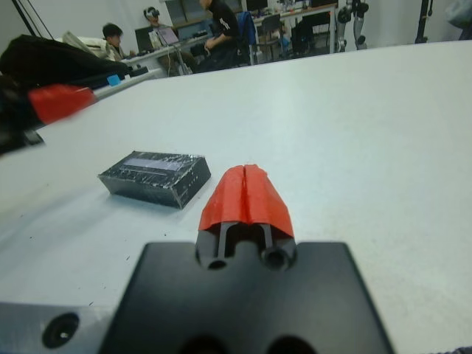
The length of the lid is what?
about 4.9 in
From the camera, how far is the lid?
about 8.8 in
